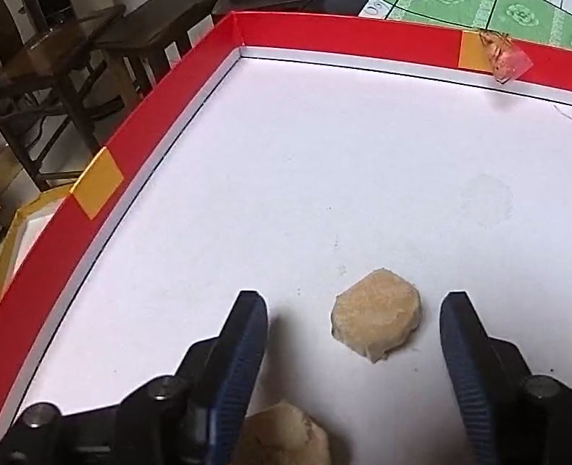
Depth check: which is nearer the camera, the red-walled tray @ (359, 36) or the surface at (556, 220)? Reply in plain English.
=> Depth-wise, of the red-walled tray @ (359, 36) and the surface at (556, 220), the nearer is the surface at (556, 220).
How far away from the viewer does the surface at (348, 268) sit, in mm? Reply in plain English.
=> From where the picture was taken, the surface at (348, 268) is about 149 millimeters away.
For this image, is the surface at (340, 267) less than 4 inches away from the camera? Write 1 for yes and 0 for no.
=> 0
